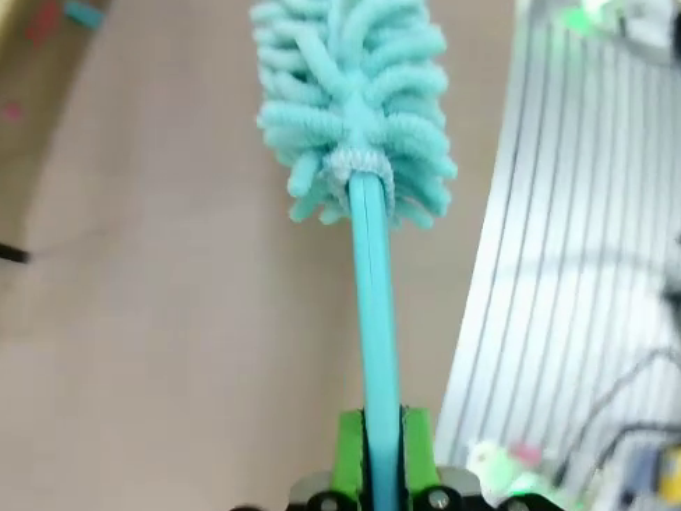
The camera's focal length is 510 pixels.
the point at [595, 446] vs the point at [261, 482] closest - the point at [261, 482]
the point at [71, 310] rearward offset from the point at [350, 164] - 260 millimeters
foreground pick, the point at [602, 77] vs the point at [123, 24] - the point at [123, 24]
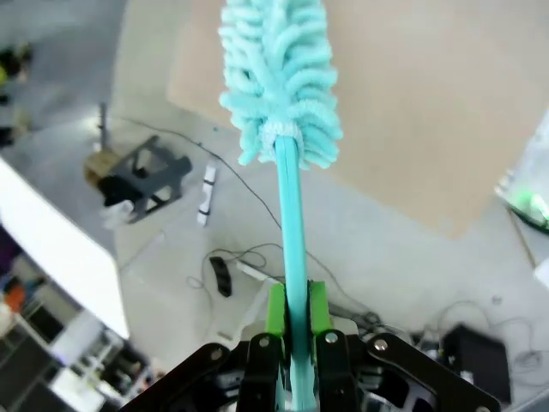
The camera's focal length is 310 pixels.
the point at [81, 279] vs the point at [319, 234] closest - the point at [81, 279]
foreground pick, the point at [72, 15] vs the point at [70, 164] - the point at [72, 15]
